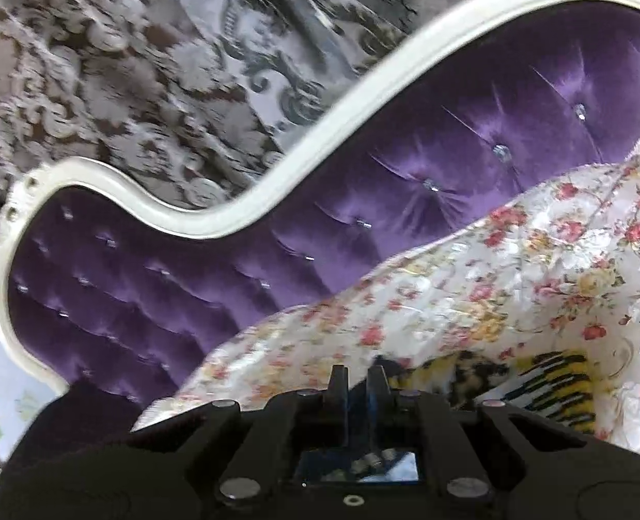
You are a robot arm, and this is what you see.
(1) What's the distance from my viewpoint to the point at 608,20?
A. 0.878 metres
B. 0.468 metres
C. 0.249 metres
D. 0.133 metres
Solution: C
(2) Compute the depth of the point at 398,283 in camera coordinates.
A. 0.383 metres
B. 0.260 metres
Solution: A
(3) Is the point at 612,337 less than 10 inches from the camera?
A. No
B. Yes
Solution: B
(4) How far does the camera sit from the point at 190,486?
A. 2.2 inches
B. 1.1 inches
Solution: A
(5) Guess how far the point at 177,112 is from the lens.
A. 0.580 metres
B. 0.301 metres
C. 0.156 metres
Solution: A
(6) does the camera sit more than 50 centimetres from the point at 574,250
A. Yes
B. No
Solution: B
